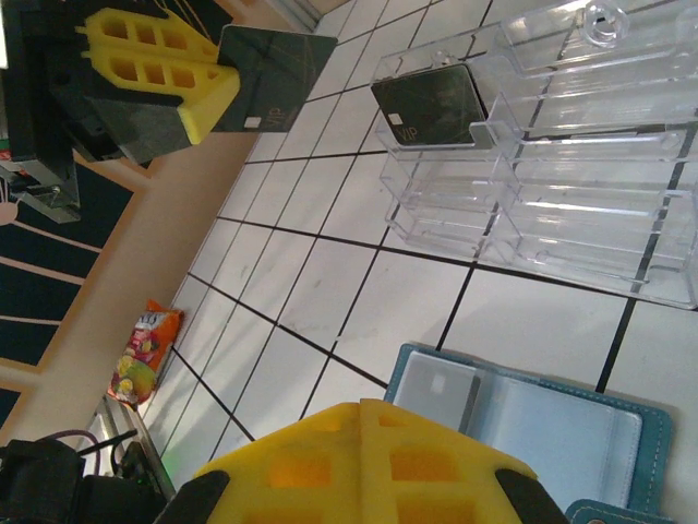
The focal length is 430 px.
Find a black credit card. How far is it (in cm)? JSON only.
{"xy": [430, 108], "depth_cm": 26.9}
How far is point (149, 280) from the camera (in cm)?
71.3
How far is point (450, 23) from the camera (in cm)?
44.4
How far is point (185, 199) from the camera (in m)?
0.73
